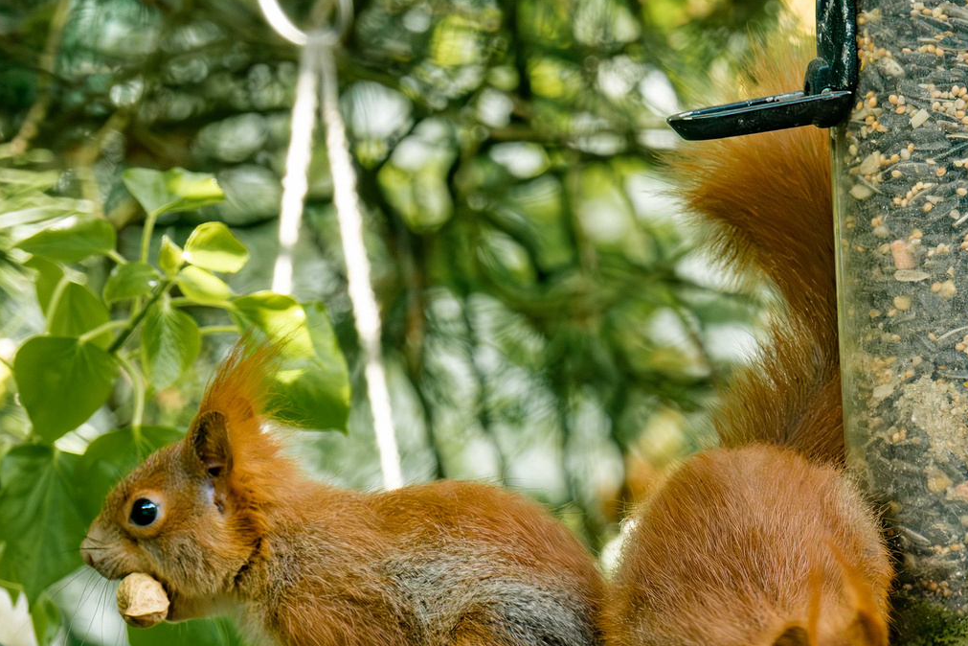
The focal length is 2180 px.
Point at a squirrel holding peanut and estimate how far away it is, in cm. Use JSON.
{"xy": [535, 607], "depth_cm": 68.8}
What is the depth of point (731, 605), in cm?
64.2
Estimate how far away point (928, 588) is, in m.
0.703
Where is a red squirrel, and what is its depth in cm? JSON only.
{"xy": [798, 540], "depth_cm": 65.7}
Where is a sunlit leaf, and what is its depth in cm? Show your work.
Pixel: (41, 515)
Endpoints: (39, 445), (41, 594)
Size in the image = √((41 - 39)² + (594 - 445)²) = 149 px
Actual size ≈ 5.0 cm
Depth = focal length · actual size / size in the image = 2180 · 5.0 / 149 = 73.2 cm
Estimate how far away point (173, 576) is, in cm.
70.4
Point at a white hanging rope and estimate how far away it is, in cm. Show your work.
Pixel: (359, 273)
Endpoints: (325, 55), (393, 485)
Size in the image = √((393 - 325)² + (485 - 55)²) = 435 px
Actual size ≈ 16.6 cm
Depth = focal length · actual size / size in the image = 2180 · 16.6 / 435 = 83.2 cm
